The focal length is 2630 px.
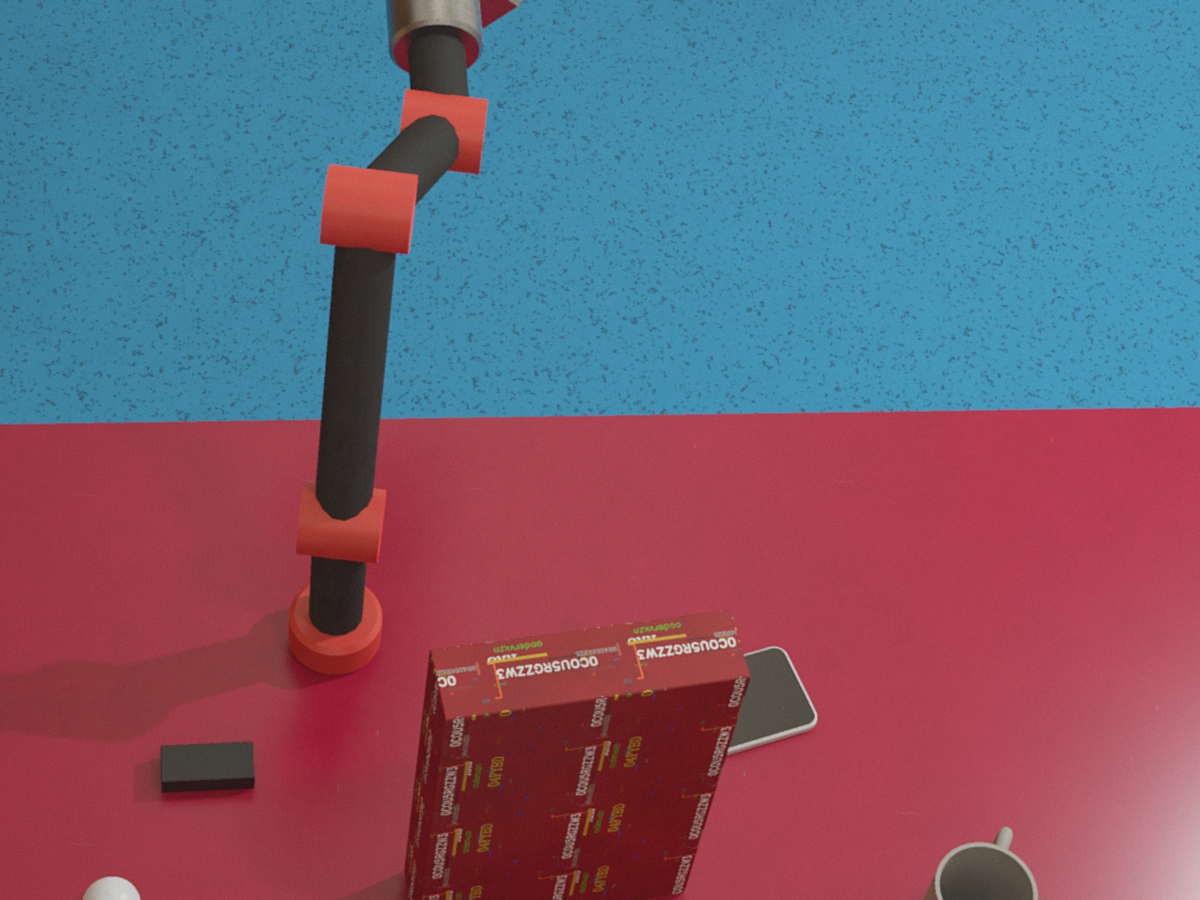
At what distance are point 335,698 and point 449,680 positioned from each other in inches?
13.66

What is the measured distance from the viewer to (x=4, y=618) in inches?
76.74

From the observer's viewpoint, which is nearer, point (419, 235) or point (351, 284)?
point (351, 284)

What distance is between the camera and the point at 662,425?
2124 millimetres

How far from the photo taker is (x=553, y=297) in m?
3.032

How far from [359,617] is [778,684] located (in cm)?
32.0

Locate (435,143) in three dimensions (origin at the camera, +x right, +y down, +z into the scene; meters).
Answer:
(-0.110, -0.205, 1.759)

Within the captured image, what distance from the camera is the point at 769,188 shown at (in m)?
3.170

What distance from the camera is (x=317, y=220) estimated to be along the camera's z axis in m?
3.060

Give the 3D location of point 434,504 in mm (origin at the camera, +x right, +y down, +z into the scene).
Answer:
(-129, 43, 2053)

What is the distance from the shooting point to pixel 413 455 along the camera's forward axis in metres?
2.079

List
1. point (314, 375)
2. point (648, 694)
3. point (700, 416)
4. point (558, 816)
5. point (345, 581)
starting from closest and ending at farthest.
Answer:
1. point (648, 694)
2. point (558, 816)
3. point (345, 581)
4. point (700, 416)
5. point (314, 375)

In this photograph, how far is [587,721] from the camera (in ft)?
5.375

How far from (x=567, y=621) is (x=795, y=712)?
187mm

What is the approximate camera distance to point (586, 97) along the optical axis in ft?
10.579

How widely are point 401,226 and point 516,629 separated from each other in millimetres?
428

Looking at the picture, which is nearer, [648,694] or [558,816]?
[648,694]
